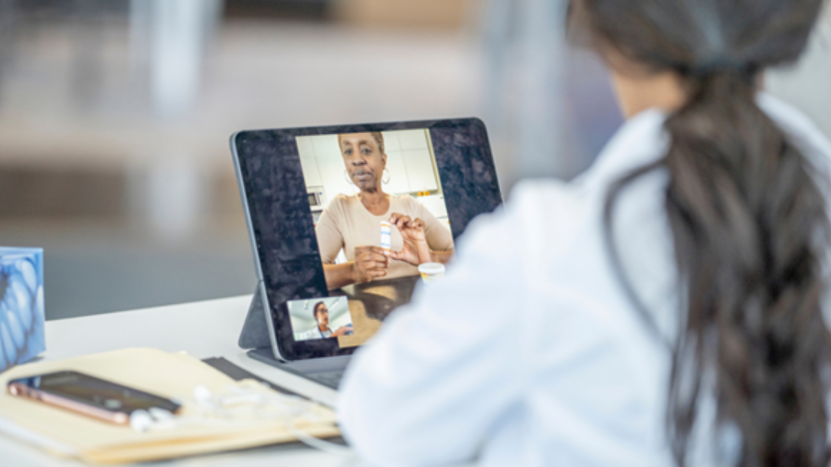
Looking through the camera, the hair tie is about 77.4 cm away.
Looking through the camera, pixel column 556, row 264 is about 75.0 cm away.
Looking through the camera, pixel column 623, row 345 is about 75.0 cm away.
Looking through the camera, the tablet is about 115.7 cm away.
